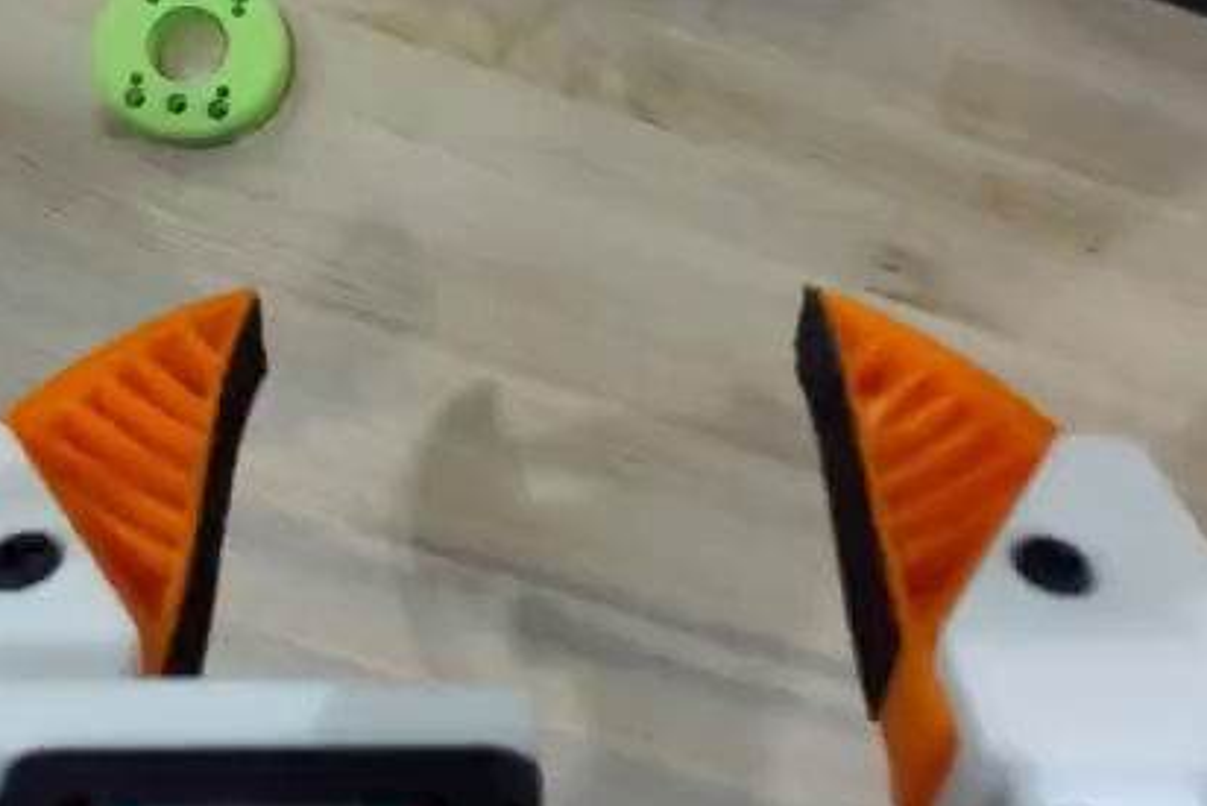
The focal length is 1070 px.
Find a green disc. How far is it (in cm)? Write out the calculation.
Position in the image: (203, 109)
Endpoints: (98, 52), (291, 52)
Apparent size = 291 - 98 = 193 px
Physical size ≈ 8.9 cm
Depth = focal length · physical size / apparent size = 1070 · 8.9 / 193 = 49.3 cm
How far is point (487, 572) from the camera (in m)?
0.497
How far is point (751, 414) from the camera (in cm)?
51.5
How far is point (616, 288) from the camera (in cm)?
51.9
